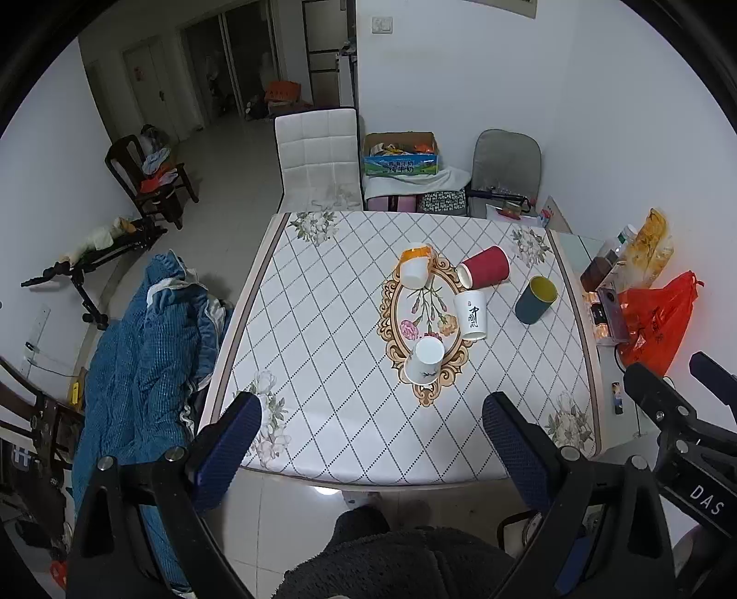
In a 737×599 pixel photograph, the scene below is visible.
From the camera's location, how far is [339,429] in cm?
48.6

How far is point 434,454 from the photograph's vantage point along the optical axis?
456 millimetres

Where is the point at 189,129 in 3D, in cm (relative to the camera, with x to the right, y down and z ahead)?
(-299.5, -303.4, 319.0)

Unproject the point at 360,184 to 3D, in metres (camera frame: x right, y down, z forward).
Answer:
(-0.052, -0.664, 1.347)

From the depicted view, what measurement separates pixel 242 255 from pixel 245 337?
1329 millimetres

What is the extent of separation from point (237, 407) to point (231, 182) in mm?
2783

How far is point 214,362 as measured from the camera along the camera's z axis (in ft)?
3.107

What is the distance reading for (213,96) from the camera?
3.120 meters

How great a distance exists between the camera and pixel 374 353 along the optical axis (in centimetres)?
56.5

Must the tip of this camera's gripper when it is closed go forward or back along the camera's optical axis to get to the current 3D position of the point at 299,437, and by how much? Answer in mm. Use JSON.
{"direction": "forward", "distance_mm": 345}

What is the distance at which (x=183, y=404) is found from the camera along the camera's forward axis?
2.750 ft

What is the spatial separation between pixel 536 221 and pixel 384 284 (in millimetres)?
1041

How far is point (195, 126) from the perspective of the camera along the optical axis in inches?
125.26

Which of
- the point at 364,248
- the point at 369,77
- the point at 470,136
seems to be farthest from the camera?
the point at 470,136

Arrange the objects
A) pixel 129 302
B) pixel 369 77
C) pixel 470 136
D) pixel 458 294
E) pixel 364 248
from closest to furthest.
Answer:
pixel 458 294
pixel 364 248
pixel 369 77
pixel 470 136
pixel 129 302

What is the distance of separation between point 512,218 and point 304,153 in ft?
3.502

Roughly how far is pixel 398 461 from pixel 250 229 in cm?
186.9

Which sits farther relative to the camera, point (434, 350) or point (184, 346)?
point (184, 346)

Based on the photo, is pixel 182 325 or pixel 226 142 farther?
pixel 226 142

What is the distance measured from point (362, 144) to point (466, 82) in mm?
624

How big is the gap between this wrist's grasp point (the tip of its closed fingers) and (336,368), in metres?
0.431

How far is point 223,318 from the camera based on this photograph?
1.045 m

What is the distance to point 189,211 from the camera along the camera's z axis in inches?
80.19

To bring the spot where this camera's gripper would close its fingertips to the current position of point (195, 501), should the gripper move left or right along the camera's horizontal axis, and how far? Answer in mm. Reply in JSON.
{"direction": "left", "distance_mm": 51}

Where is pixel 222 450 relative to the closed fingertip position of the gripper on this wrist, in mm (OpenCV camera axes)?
(-49, 10, -55)

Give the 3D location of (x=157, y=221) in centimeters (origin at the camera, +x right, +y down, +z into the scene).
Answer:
(-199.0, -85.0, 197.1)

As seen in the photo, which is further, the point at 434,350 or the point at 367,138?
the point at 367,138
